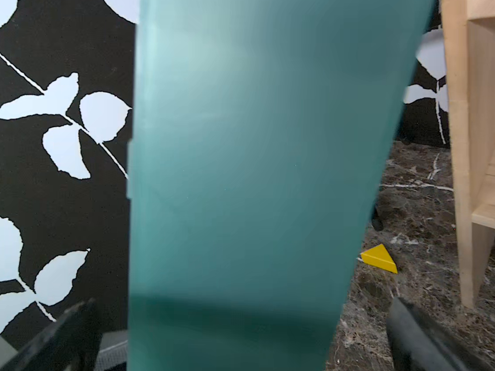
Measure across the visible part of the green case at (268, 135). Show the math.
Real size ~ 6.5 cm
Edges: (133, 129), (390, 141)
Size in the image = sqrt((390 - 133)**2 + (141 - 129)**2) = 257 px
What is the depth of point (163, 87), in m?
0.075
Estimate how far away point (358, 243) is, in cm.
8.1
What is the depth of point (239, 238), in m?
0.083
